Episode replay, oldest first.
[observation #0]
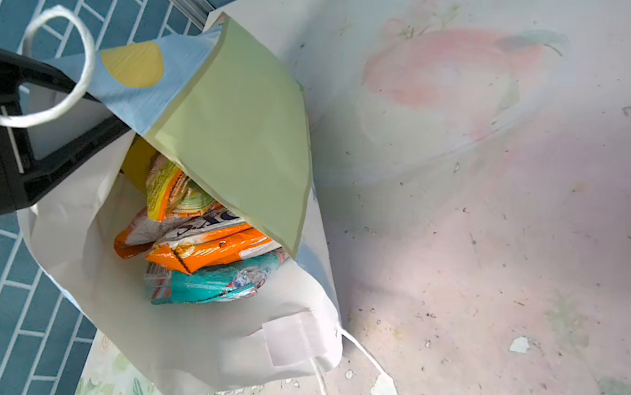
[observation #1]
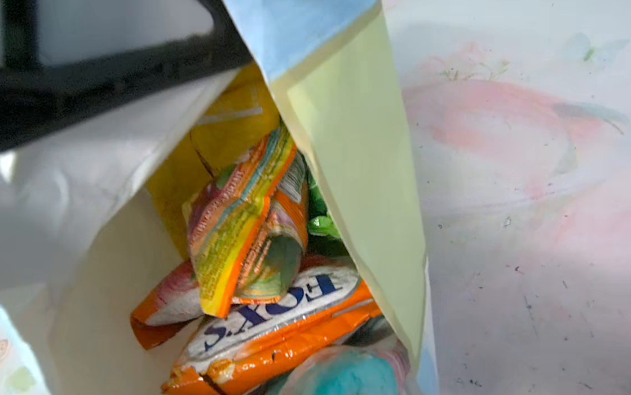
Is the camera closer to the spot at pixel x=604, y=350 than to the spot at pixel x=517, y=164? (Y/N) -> Y
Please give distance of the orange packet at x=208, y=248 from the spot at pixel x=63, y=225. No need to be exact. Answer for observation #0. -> 101 mm
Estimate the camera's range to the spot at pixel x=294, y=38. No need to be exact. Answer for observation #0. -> 529 mm
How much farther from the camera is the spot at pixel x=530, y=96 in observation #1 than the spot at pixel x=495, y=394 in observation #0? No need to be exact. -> 106 mm
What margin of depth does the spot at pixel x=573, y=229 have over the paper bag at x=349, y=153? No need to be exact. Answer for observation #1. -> 162 mm
